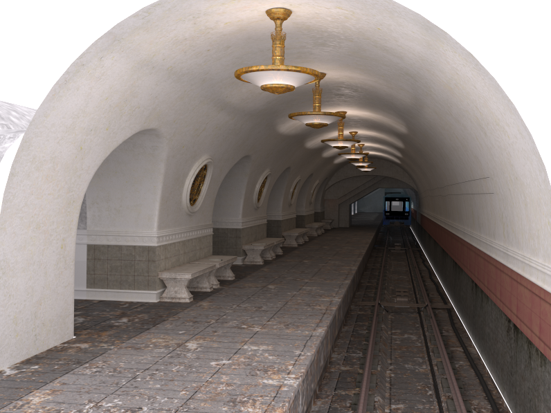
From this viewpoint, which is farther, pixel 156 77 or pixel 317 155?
pixel 317 155

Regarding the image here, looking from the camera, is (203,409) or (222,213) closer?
(203,409)

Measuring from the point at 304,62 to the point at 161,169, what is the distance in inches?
118

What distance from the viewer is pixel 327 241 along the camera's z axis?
25.4 meters

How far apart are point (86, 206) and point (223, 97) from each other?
3124 millimetres

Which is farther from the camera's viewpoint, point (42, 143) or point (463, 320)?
point (463, 320)

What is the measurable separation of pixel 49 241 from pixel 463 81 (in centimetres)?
515

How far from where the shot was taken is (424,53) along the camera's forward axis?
270 inches

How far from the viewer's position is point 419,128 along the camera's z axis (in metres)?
12.9

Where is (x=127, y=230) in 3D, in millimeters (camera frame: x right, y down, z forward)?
(-2575, 421, 10838)

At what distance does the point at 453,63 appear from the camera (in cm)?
634

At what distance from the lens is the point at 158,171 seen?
34.4 feet

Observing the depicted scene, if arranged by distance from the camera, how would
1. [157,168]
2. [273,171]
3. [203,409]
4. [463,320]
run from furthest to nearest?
[273,171]
[463,320]
[157,168]
[203,409]

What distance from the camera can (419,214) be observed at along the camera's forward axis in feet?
120

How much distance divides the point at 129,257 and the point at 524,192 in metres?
6.84

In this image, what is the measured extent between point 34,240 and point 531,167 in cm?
546

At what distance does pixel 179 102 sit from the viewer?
9205 mm

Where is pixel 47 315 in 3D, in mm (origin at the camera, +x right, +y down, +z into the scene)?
(-2719, 1296, 7471)

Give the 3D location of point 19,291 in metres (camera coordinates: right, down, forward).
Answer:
(-2.82, 0.94, 6.91)

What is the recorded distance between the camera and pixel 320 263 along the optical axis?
55.5ft

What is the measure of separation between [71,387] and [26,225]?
197 centimetres

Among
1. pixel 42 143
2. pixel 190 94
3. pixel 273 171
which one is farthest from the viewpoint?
pixel 273 171

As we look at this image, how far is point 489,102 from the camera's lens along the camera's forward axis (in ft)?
20.5
